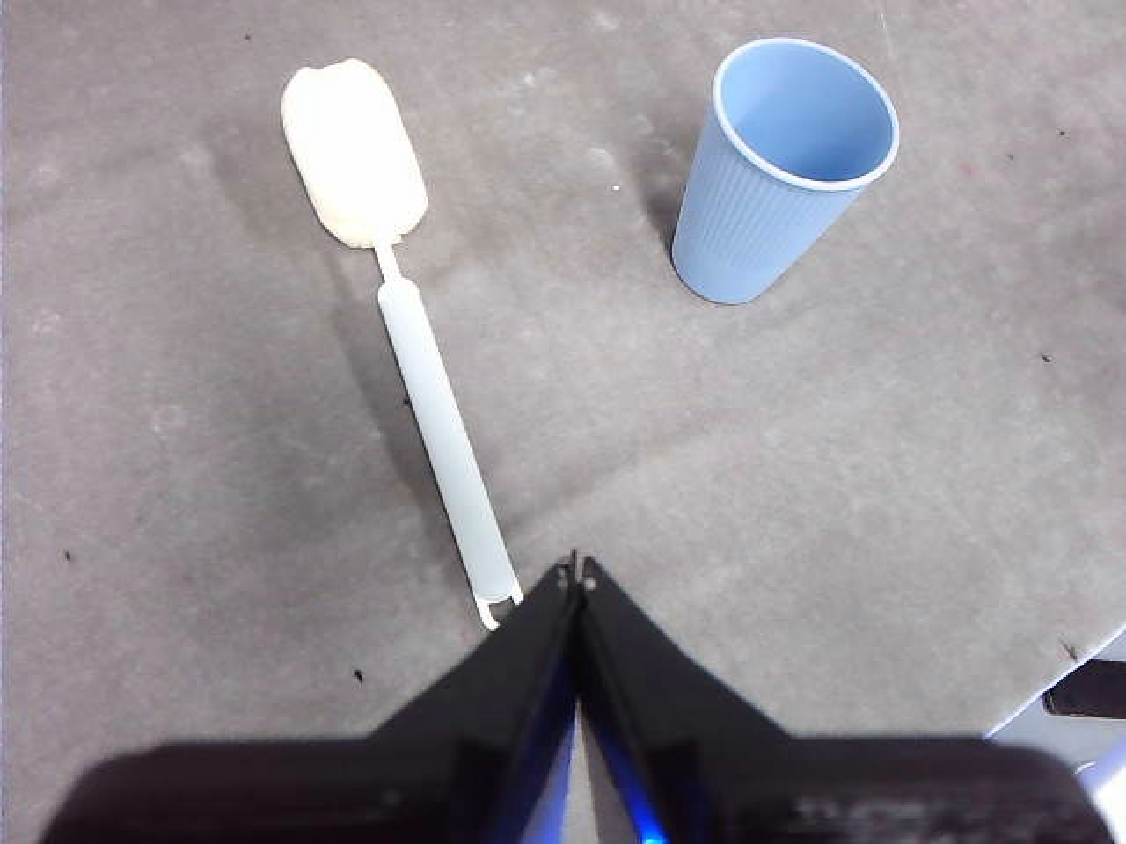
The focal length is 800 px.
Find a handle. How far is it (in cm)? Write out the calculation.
Pixel: (479, 537)
Edges: (392, 278), (499, 600)
Size in the image = sqrt((499 - 392)^2 + (600 - 278)^2) = 339 px
True size ≈ 15.5 cm
Distance from the camera = focal length * true size / size in the image = 800 * 15.5 / 339 = 36.6 cm
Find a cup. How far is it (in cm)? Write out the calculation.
Pixel: (799, 132)
Edges: (709, 110), (826, 227)
Size in the image = sqrt((826 - 709)^2 + (227 - 110)^2) = 165 px
True size ≈ 7.3 cm
Distance from the camera = focal length * true size / size in the image = 800 * 7.3 / 165 = 35.4 cm
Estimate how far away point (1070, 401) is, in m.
0.438
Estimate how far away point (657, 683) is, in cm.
8.9
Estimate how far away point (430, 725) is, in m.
0.081
